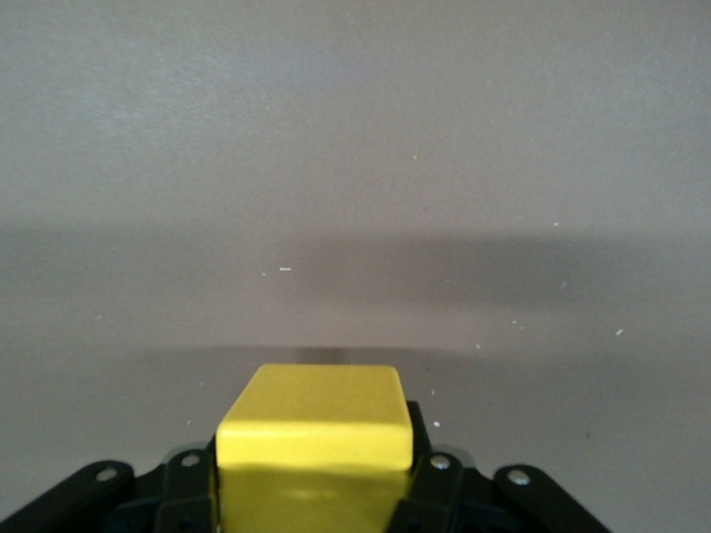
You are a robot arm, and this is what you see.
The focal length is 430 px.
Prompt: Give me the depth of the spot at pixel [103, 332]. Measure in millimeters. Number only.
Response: 189

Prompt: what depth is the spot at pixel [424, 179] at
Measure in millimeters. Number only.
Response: 177

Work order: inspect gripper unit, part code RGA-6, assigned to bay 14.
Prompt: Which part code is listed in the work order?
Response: The part code listed is RGA-6.

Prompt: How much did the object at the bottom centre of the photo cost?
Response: The photo can't show what it cost, so I can't tell.

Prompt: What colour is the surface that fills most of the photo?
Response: Grey

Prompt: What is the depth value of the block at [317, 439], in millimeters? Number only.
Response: 112

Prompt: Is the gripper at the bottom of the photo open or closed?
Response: The gripper looks partly open, with its black jaws apart on either side of a block.

